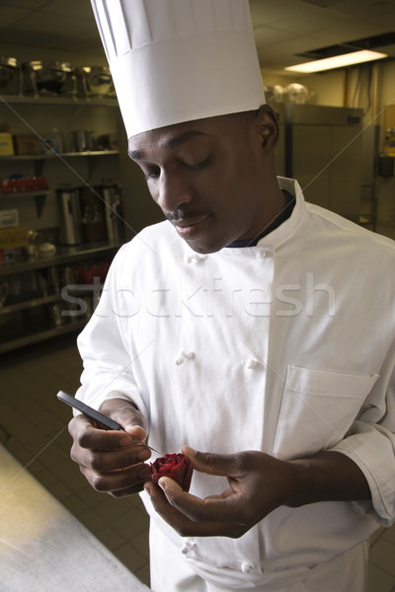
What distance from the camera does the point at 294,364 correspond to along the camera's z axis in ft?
2.64

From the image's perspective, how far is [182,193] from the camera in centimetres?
72

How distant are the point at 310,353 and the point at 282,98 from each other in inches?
202

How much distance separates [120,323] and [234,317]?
0.30m

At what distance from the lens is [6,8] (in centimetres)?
316

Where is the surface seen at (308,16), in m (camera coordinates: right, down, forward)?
(0.92, -2.32, 3.79)

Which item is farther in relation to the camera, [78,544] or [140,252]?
[140,252]

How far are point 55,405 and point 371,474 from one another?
2.68 metres

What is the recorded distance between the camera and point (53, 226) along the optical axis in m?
4.43

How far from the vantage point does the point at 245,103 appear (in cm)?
78

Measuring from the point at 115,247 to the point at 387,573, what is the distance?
336 cm

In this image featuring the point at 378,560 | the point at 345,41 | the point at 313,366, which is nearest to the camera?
the point at 313,366

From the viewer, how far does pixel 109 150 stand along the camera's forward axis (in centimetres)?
445

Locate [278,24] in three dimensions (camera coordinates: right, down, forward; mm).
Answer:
(710, -2372, 3984)

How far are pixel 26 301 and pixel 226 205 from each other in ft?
11.6

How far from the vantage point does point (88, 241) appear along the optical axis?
4402 millimetres

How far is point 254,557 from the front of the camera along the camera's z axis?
0.80 m

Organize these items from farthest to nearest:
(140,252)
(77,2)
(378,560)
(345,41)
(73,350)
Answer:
(345,41)
(73,350)
(77,2)
(378,560)
(140,252)

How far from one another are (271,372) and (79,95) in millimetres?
4240

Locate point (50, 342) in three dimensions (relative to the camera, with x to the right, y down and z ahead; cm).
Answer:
(-136, 44, 424)

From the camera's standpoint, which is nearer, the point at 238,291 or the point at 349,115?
the point at 238,291

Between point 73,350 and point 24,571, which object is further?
point 73,350

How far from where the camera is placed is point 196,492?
34.6 inches
